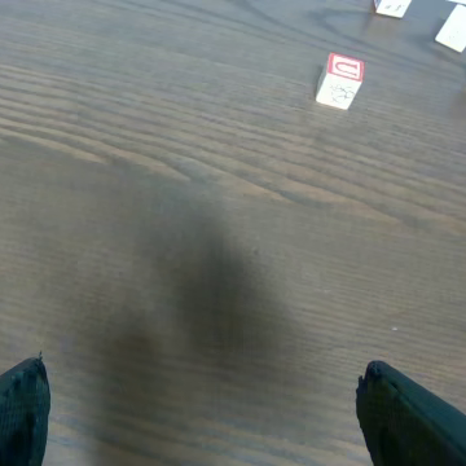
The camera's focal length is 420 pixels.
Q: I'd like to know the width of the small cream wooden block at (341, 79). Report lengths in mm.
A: 32mm.
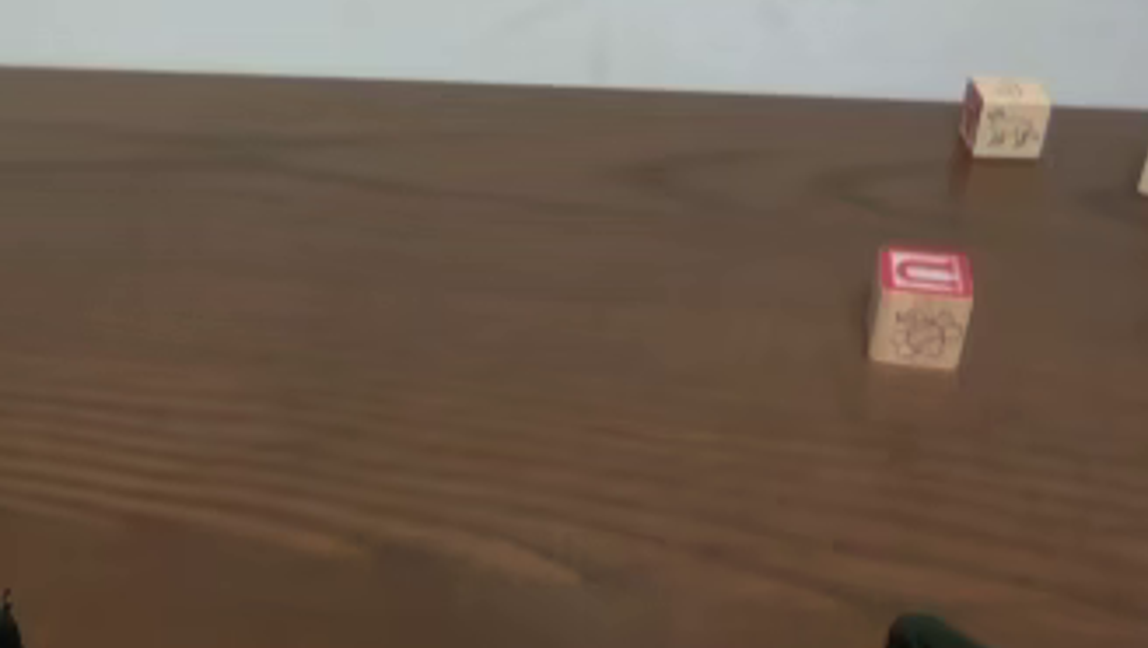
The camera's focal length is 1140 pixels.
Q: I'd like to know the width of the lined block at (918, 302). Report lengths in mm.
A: 30mm.
